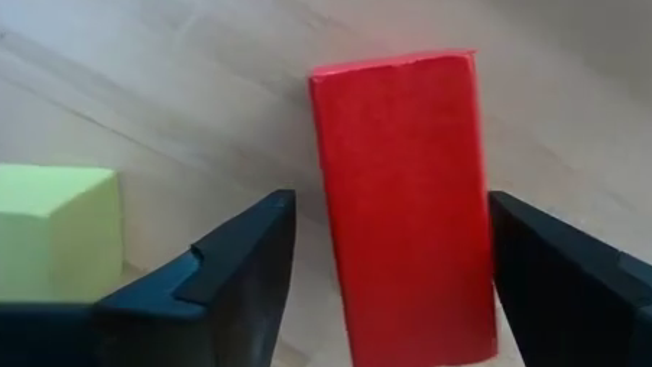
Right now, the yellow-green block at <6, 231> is 3 inches from the gripper tips.
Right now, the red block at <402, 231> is 1 inch from the gripper tips.
